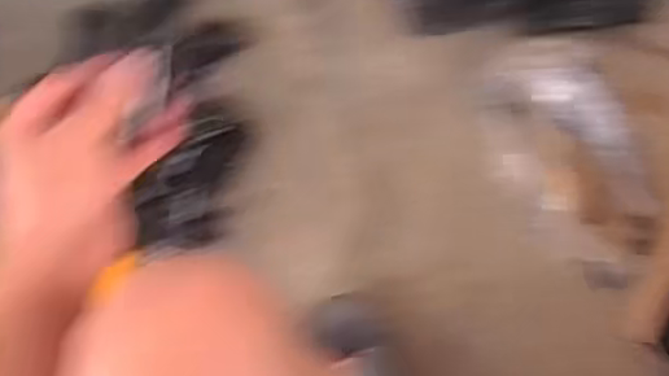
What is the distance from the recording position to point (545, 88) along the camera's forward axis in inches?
27.79

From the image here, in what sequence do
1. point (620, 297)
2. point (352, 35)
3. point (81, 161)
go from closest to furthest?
point (81, 161) < point (620, 297) < point (352, 35)

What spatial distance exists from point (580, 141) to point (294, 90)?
0.919 ft

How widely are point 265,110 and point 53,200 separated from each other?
346mm

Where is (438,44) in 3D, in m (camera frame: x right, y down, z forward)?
(0.100, -0.137, 0.748)

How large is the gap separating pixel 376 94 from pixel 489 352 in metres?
0.266

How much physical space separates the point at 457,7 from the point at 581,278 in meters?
0.277

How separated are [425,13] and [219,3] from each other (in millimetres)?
206

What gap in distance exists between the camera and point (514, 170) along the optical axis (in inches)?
28.25

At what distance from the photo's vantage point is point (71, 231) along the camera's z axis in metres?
0.467

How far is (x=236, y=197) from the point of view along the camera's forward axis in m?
0.773

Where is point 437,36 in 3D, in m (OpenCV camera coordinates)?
(0.099, -0.145, 0.748)

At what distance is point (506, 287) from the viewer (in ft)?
2.354

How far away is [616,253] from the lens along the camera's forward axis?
69.3cm

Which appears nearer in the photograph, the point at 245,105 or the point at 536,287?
the point at 536,287

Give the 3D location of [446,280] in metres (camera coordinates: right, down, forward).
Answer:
(0.104, 0.086, 0.732)

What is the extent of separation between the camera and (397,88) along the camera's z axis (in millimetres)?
762

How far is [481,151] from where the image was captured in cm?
72.9

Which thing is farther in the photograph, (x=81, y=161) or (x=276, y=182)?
(x=276, y=182)

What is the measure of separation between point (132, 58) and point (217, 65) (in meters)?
0.282

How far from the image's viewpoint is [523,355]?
2.336 feet

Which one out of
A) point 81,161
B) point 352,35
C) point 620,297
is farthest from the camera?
point 352,35

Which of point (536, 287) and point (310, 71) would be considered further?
point (310, 71)
